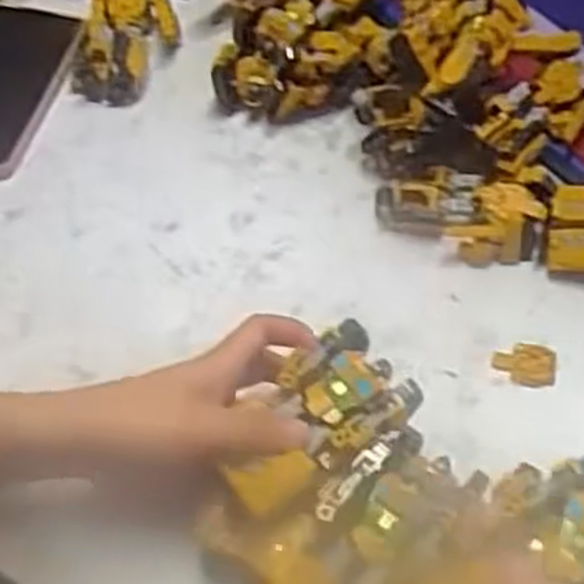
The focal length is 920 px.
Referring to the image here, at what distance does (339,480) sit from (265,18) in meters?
0.329

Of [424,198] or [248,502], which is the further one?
[424,198]

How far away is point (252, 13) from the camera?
0.628 m

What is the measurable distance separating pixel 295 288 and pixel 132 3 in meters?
0.253

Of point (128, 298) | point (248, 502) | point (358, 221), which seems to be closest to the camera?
point (248, 502)

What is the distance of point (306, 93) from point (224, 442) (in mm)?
304

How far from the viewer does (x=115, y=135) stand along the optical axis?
2.129 feet

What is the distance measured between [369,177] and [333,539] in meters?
0.289

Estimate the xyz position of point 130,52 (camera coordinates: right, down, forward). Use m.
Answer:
(-0.110, -0.164, 0.659)

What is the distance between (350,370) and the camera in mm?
455

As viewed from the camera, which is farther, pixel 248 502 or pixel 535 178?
pixel 535 178

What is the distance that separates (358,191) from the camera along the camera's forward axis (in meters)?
0.637

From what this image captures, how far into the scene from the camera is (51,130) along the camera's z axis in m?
0.631

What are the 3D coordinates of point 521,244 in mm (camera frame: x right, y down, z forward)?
(149, -31, 591)

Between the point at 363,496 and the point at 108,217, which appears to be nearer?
the point at 363,496

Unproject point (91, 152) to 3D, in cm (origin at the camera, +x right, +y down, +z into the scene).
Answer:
(-13.2, -9.2, 63.2)

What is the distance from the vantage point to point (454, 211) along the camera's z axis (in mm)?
605

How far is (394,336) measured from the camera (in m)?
0.559

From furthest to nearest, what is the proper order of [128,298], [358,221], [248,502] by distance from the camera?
1. [358,221]
2. [128,298]
3. [248,502]

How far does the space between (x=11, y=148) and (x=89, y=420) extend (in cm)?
24.1

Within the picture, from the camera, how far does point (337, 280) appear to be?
0.588m

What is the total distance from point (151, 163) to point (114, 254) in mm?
83

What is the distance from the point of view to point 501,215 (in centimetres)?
59.1
